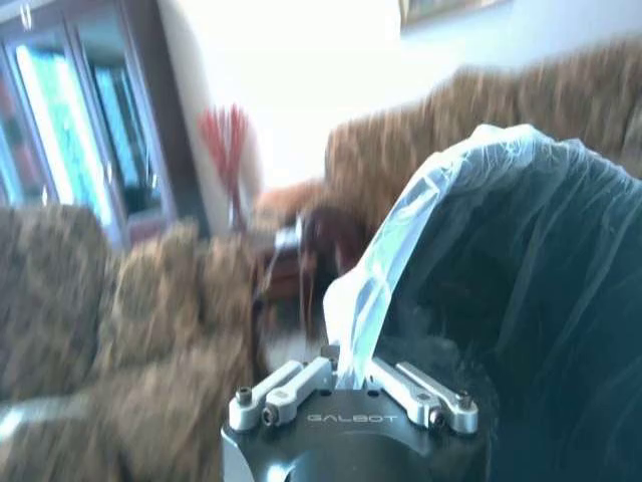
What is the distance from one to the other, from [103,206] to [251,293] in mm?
1839

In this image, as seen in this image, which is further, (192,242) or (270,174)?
(270,174)

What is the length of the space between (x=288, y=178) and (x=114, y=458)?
84.92 inches

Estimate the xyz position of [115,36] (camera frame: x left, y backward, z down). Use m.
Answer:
(1.450, -2.218, -1.072)

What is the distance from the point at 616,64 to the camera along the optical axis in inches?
76.80

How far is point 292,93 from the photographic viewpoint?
8.348ft

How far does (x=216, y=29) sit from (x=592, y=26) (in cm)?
269.9

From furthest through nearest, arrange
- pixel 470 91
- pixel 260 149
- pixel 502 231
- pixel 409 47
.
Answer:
pixel 260 149 > pixel 409 47 > pixel 470 91 > pixel 502 231

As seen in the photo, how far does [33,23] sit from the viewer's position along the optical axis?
2.24 m

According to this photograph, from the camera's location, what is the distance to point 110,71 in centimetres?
229.6

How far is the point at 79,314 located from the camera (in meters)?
1.23

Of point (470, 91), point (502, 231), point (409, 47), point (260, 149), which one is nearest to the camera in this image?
point (502, 231)

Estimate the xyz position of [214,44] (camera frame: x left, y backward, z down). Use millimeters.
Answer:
(886, -2554, -1183)

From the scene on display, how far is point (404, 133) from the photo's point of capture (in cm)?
220.0

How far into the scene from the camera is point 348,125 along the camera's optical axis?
2.27 meters

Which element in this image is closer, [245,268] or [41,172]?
[245,268]

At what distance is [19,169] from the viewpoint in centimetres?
248.7

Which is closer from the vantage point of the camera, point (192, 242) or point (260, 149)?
point (192, 242)

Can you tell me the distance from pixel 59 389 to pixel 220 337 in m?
0.53

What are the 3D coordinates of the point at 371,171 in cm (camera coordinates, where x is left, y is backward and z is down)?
(-30.8, -220.8, -37.3)

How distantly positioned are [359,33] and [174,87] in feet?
4.90

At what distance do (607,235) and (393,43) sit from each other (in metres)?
2.46

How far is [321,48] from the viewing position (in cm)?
245.8
